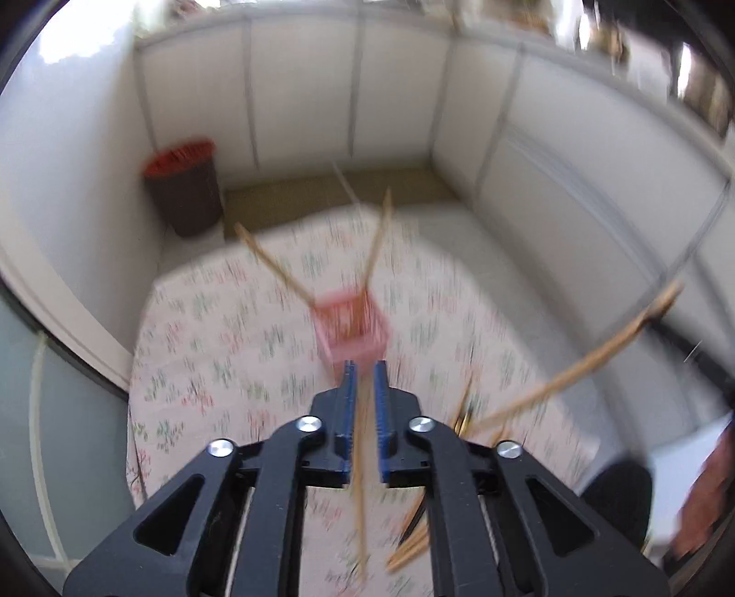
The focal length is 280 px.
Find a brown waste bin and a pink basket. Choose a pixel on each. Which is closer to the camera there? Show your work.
Brown waste bin: at (179, 177), depth ≈ 65.1 cm
Pink basket: at (368, 345), depth ≈ 28.7 cm
Depths: 28.7 < 65.1
Closer to the camera: pink basket
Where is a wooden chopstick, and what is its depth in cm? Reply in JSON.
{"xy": [297, 287], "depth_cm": 43.6}
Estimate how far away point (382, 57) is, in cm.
78.3
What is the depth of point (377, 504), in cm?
27.0
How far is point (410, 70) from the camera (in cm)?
85.9
